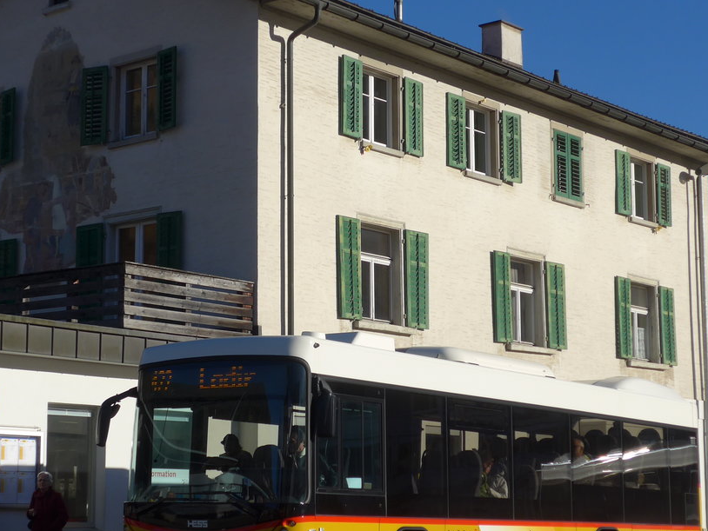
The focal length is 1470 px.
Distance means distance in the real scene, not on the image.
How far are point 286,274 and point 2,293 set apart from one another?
169 inches

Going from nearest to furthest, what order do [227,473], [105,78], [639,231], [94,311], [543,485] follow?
[227,473] → [543,485] → [94,311] → [105,78] → [639,231]

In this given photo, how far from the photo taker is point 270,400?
43.6 ft

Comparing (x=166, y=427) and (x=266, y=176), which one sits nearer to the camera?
(x=166, y=427)

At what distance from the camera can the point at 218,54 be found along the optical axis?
22917mm

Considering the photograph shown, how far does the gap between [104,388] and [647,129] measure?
49.3ft

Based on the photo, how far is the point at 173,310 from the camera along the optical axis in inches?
823

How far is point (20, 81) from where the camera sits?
2571cm

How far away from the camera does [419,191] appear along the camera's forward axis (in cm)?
2504

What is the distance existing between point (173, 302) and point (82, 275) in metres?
1.35

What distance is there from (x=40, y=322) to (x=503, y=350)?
10642mm

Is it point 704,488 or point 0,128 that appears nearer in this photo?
point 0,128

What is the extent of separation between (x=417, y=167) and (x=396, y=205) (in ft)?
3.11

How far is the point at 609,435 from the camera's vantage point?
18023 millimetres

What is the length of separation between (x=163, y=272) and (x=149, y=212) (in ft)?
9.26

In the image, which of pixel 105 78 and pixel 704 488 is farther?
pixel 704 488

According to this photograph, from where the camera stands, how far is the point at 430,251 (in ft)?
82.6

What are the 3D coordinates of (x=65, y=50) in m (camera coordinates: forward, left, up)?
(25.16, 4.96, 3.69)

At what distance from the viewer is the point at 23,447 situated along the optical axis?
1839cm

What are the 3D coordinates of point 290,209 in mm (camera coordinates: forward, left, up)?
(22382, 962, 862)

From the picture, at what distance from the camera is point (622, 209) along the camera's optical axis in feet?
98.7

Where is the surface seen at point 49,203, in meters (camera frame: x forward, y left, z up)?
(24.81, 5.18, 1.05)

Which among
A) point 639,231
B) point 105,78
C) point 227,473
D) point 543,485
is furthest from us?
point 639,231
